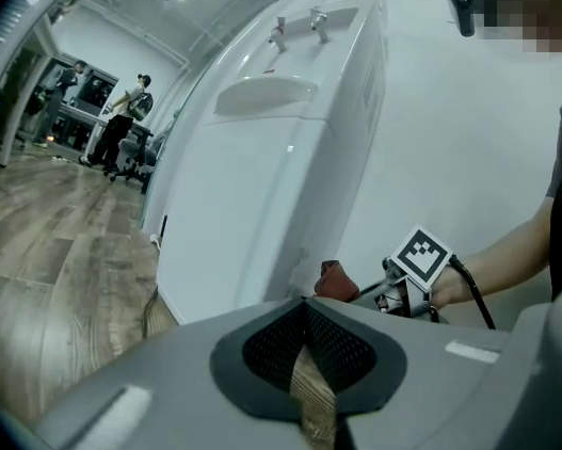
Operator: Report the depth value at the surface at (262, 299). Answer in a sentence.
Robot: The distance between the lens and the surface at (262, 299) is 17.7 cm.
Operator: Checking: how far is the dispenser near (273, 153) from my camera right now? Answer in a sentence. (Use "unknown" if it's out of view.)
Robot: The distance between the lens and the dispenser near (273, 153) is 19.6 cm.
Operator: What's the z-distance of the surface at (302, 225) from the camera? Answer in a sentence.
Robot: The distance from the camera to the surface at (302, 225) is 19.9 cm.
